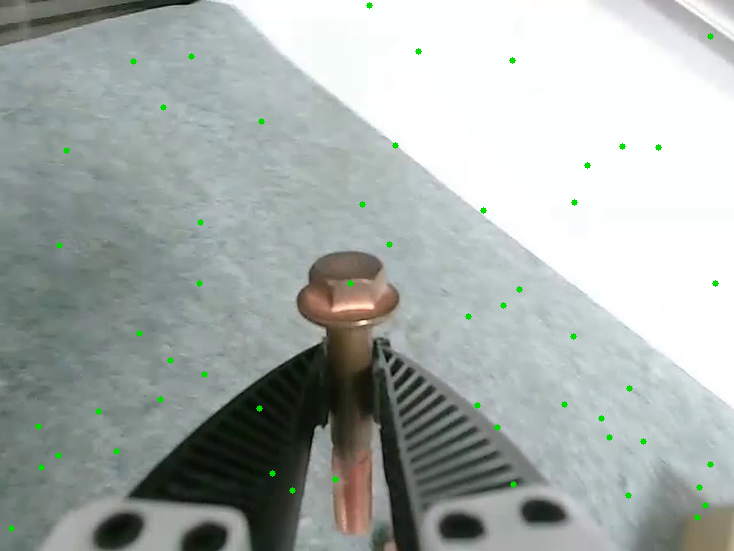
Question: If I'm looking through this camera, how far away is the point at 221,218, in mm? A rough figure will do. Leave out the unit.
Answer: 422

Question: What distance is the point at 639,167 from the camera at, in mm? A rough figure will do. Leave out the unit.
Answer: 436

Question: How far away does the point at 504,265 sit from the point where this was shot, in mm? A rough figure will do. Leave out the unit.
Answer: 499

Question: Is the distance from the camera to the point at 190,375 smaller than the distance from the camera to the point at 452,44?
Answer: Yes

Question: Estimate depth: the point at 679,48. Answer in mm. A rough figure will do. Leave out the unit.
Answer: 377

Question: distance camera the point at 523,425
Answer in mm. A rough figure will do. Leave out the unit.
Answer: 397

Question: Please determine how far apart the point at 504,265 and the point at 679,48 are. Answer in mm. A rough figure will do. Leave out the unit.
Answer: 220

